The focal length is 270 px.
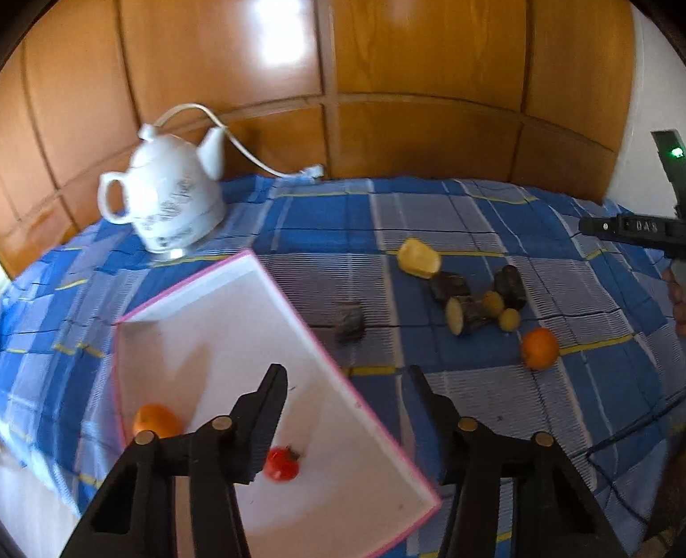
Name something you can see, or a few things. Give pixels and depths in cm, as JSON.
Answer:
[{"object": "brown stub", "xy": [349, 322], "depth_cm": 22.3}, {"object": "yellow chunk", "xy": [419, 257], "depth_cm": 28.4}, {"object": "white electric kettle", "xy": [168, 206], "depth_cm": 30.2}, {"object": "small tomato", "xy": [282, 463], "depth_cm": 14.1}]

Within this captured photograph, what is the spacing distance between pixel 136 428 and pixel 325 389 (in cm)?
16.0

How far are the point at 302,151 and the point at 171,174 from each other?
0.25 meters

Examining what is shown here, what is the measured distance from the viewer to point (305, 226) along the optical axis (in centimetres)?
36.8

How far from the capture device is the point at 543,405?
174 mm

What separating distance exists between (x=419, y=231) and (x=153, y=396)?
1.211 ft

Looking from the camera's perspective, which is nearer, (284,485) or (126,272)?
(284,485)

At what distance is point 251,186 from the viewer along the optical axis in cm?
48.7

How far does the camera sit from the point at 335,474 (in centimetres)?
15.3

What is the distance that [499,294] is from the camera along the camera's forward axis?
25.1 centimetres

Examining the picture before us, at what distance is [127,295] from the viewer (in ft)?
0.97

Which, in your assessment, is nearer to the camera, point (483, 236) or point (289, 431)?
point (289, 431)

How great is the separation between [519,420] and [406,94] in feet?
1.62

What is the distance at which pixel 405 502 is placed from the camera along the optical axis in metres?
0.13

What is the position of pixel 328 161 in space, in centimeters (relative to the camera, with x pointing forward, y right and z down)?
(48.7, -2.7, -22.3)

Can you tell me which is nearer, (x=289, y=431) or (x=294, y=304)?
(x=289, y=431)

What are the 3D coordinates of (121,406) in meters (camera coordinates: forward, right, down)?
(0.161, -0.196, 0.108)

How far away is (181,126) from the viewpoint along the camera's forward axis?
15.72 inches
